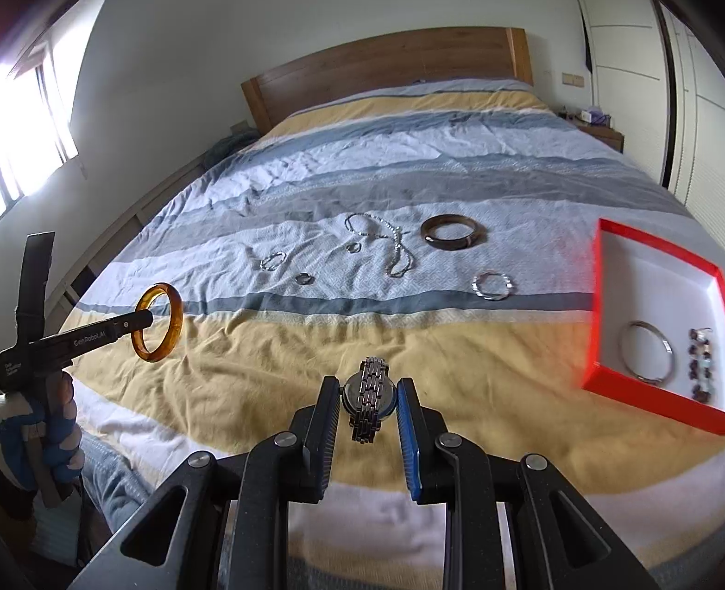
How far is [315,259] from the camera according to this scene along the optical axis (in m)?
0.375

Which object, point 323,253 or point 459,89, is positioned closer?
point 323,253

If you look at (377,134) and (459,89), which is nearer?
(377,134)

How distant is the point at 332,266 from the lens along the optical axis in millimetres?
353

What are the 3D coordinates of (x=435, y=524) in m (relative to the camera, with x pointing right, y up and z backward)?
(0.045, -0.141, -0.130)

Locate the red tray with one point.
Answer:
(602, 275)

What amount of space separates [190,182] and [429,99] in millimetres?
1637

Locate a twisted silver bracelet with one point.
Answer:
[492,285]

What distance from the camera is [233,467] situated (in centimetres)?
6.5

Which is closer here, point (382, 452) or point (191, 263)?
point (382, 452)

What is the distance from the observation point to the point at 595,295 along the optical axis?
0.669ft

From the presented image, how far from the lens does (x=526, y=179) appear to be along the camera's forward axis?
40.4 centimetres

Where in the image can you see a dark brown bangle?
(450,232)

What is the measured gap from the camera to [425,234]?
347 millimetres

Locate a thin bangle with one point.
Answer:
(646, 351)

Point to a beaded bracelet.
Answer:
(700,368)

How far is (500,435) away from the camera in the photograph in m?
0.164

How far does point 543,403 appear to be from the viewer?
169mm

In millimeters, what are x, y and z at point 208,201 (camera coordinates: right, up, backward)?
(-503, 312, -806)

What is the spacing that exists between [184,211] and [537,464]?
1087 millimetres

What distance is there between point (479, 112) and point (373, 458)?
1292 millimetres

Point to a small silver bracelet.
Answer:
[272, 262]

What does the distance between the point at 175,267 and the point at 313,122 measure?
1138 mm
